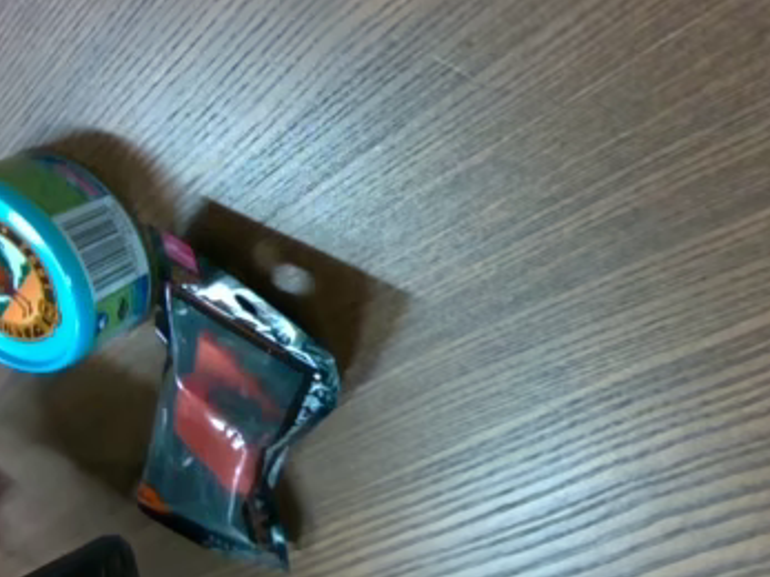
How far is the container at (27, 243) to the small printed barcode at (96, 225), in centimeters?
It comes to 2.1 centimeters.
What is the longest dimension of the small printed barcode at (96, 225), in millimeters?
Looks like 28 millimeters.
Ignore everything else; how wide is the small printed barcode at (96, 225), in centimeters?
It measures about 1.8 centimeters.
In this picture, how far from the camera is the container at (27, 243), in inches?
Estimated at 8.9 inches.
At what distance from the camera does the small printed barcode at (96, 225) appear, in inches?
I'd estimate 9.3 inches.
